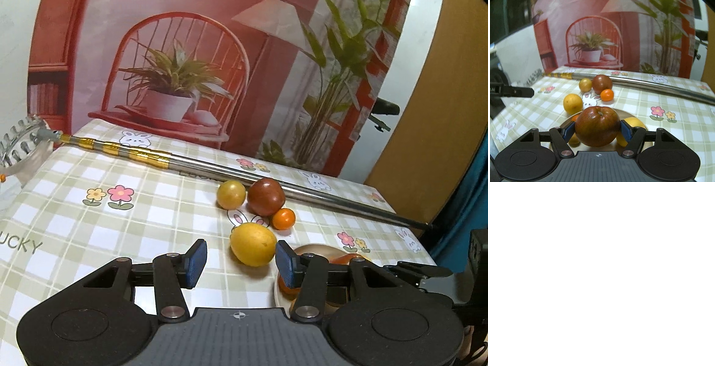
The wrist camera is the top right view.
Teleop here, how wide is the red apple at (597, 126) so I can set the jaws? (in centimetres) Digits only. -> 5.5
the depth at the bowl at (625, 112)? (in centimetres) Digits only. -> 23.4
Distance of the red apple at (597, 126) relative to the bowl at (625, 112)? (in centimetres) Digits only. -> 13.5
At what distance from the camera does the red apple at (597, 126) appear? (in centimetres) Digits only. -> 11.4
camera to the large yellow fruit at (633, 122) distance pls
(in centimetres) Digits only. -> 16.1
